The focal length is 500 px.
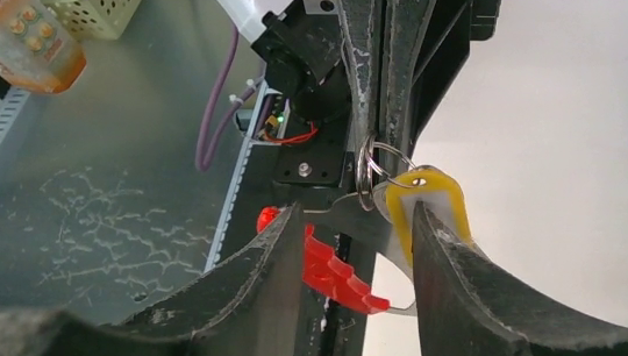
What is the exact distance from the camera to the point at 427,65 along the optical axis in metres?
0.17

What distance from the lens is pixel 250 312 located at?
7.9cm

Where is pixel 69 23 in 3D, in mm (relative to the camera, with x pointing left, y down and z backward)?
(325, -206, -693)

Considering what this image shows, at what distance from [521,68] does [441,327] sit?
1.633 feet

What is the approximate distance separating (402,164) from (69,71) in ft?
2.07

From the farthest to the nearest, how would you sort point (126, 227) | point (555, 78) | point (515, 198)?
point (126, 227), point (555, 78), point (515, 198)

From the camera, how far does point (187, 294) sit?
88mm

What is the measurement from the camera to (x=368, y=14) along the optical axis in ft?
0.47

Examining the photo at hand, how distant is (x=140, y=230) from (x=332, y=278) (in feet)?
1.23

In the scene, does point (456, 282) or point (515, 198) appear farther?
point (515, 198)

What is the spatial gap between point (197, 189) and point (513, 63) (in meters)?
0.37

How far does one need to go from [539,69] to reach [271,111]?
29.8 centimetres

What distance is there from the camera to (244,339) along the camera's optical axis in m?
0.07

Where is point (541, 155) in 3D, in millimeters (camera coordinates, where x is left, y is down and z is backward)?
(-220, -22, -465)

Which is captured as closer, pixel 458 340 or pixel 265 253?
pixel 458 340

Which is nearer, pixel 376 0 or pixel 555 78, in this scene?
pixel 376 0

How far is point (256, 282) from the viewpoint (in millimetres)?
91

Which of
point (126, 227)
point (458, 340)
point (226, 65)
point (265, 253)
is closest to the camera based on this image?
point (458, 340)

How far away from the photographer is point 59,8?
26.41 inches

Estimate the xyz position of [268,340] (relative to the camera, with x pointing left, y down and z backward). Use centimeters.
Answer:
(0.8, 2.8, -8.8)

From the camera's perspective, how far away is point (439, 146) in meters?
0.50

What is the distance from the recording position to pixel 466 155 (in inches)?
19.20

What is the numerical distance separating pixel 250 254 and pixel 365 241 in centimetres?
6.6
